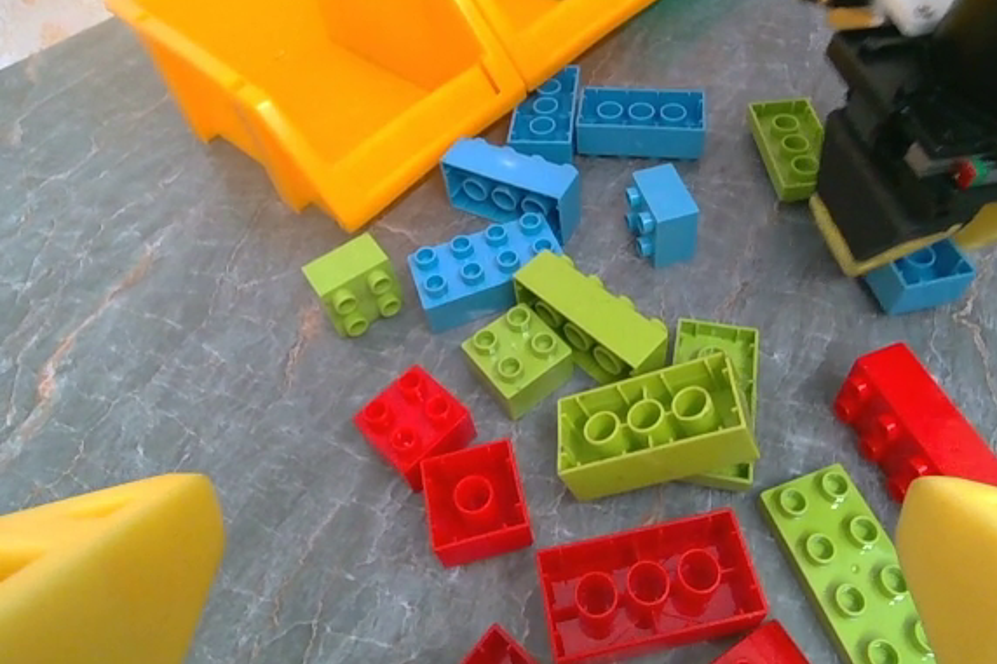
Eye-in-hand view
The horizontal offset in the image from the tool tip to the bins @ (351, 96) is 0.124 metres to the left.
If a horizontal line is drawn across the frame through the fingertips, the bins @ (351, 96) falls above it.
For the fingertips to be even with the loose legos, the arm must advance 0.109 metres.
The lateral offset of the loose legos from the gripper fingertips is 0.032 metres to the right.
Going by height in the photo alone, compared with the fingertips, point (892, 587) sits lower.
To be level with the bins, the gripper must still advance 0.334 metres.
